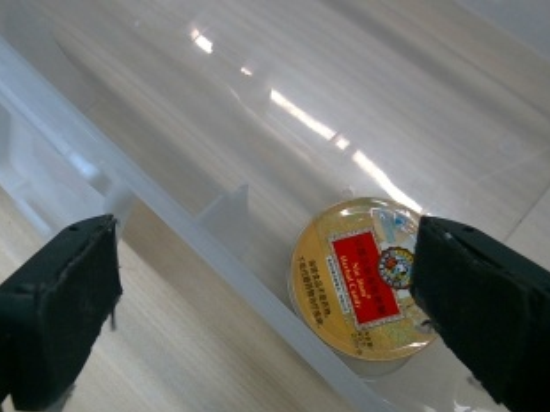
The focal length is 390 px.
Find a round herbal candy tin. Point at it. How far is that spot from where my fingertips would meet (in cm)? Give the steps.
Where the fingertips would meet: at (262, 235), depth: about 11.2 cm
Round herbal candy tin: at (353, 253), depth: about 16.5 cm
Forward = object depth - fingertip depth = 16.5 - 11.2 = 5.3 cm
Right of the fingertips: about 4.4 cm
Down from the fingertips: about 1.1 cm
Straight-line distance = sqrt(forward^2 + right^2 + down^2) = sqrt(5.3^2 + 4.4^2 + 1.1^2) = 7.0 cm
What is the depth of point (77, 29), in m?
0.236
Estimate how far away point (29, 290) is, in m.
0.064
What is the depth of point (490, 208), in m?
0.196
